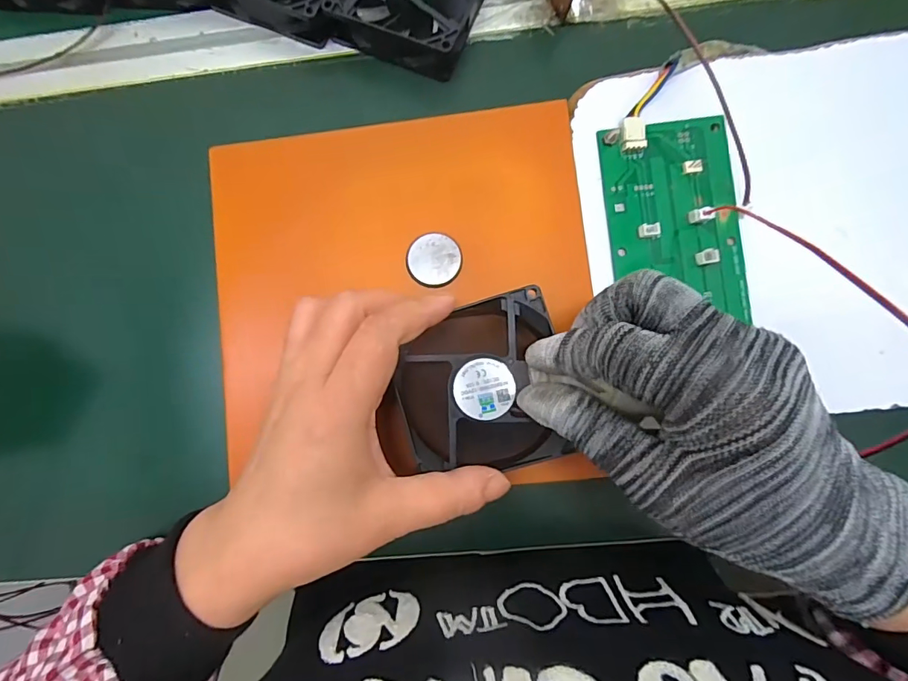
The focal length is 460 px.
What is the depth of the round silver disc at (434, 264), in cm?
24.7
